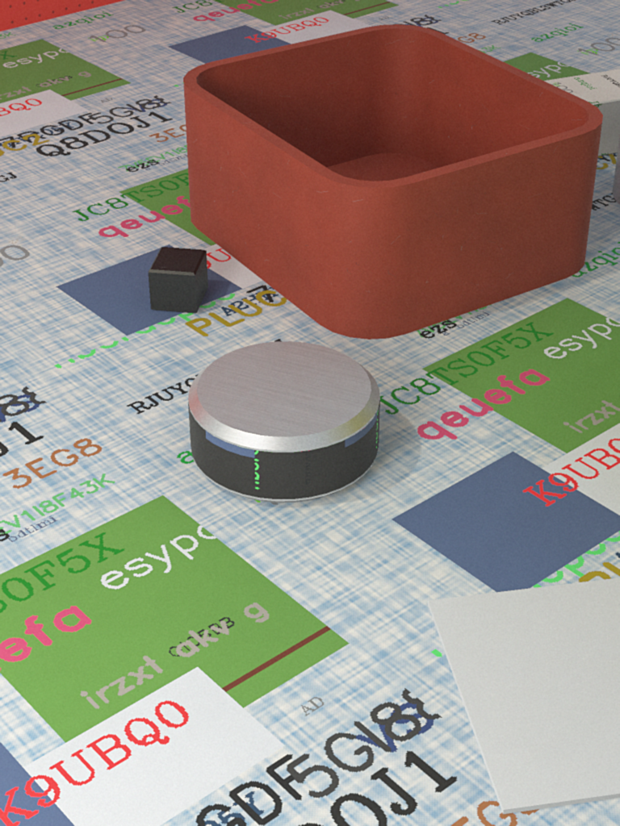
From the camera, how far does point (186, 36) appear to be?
1095 mm

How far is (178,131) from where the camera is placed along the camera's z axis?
3.091 ft

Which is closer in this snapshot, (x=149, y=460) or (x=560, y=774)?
(x=560, y=774)

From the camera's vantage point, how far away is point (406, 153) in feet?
2.964

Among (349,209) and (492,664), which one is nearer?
(492,664)

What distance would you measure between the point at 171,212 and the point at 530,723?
0.443 meters

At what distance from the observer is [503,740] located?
49.3cm

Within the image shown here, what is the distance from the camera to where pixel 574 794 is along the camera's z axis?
47.3cm

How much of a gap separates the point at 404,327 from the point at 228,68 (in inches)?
8.02

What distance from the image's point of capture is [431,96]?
86.9 cm

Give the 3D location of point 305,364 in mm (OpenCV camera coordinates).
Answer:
(-2, -22, 635)

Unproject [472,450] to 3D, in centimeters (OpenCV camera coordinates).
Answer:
(7.4, 1.7, 64.0)

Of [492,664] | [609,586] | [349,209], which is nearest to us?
[492,664]

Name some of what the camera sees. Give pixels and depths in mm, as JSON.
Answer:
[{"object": "block", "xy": [178, 280], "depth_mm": 731}]

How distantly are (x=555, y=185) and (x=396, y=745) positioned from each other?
0.350 metres

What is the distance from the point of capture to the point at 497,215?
72.0 cm

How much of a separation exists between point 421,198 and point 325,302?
0.250ft

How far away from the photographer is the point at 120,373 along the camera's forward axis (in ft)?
2.276
